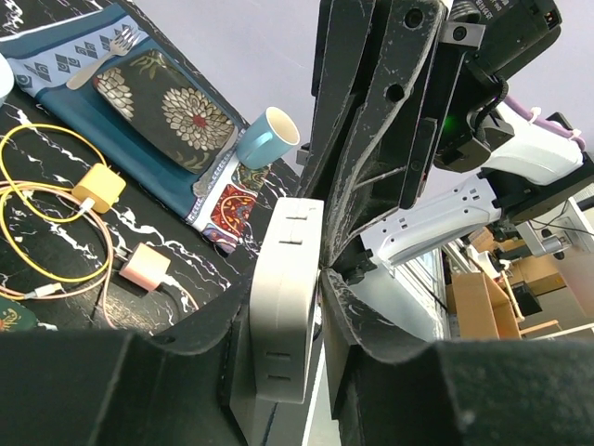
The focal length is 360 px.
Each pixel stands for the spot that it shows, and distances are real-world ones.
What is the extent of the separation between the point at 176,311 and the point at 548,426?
461 millimetres

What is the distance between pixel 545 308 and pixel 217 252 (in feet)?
15.147

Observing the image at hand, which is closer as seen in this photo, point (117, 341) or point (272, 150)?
point (117, 341)

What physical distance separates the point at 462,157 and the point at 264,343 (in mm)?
260

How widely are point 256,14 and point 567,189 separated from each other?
609mm

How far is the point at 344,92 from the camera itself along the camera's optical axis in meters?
0.165

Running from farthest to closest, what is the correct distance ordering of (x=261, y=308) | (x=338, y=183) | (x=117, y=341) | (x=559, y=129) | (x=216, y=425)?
(x=559, y=129) → (x=338, y=183) → (x=261, y=308) → (x=216, y=425) → (x=117, y=341)

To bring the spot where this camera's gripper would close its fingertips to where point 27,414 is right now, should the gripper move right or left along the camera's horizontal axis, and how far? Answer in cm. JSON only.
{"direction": "left", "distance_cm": 2.1}

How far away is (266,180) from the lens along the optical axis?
726mm

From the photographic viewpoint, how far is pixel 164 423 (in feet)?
0.168

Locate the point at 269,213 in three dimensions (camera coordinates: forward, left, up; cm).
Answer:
(68.5, 5.4, 2.5)

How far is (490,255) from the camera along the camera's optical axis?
1.450 meters

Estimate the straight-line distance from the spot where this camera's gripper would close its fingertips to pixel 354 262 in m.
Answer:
0.418

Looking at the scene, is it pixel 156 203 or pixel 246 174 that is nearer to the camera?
pixel 156 203

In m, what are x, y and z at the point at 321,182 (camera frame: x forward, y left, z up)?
(0.158, -0.010, 0.019)

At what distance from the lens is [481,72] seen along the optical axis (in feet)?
0.773

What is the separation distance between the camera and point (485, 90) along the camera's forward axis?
260 mm

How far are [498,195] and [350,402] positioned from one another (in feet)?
1.593

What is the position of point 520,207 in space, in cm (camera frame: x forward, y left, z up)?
(47.8, -29.5, 2.5)

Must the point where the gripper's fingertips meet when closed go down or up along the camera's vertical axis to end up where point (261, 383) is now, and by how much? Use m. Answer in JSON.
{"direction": "down", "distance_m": 0.027}

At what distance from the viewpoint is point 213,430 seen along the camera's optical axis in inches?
2.87

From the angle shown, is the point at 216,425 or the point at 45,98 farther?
the point at 45,98

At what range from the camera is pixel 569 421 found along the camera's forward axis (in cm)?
3.0

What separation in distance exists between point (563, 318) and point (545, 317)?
17.1 cm

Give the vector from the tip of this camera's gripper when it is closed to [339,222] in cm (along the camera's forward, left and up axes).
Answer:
(-0.1, -1.9, 2.1)

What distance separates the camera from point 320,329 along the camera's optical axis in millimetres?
608

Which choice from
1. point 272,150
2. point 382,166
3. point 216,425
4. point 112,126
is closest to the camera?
point 216,425
